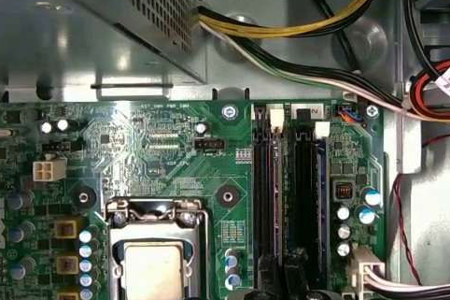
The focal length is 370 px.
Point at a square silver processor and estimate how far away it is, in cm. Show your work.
Position in the image: (153, 276)
Opposite edges: (122, 274), (184, 273)
Apparent size = √((184 − 122)² + (274 − 273)²) = 62 px
Physical size ≈ 3.1 cm
Depth = focal length × physical size ÷ apparent size = 370 × 3.1 ÷ 62 = 18.5 cm
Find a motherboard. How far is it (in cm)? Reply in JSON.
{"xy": [107, 212], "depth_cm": 18.7}
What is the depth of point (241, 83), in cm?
19.8
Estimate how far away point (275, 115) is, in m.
0.172
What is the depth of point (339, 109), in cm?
18.7
